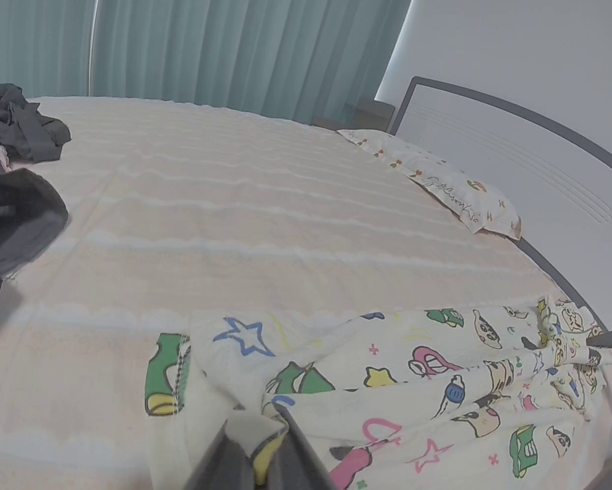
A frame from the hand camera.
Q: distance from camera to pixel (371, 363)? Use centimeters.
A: Approximately 14.1 cm.
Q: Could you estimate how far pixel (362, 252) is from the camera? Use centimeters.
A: It's roughly 29.1 cm from the lens.
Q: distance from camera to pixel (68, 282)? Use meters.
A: Depth: 0.122 m.
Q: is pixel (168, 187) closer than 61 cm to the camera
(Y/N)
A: Y
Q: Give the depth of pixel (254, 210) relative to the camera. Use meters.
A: It's about 0.286 m away.
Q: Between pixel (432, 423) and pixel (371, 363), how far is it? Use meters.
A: Approximately 0.051 m.
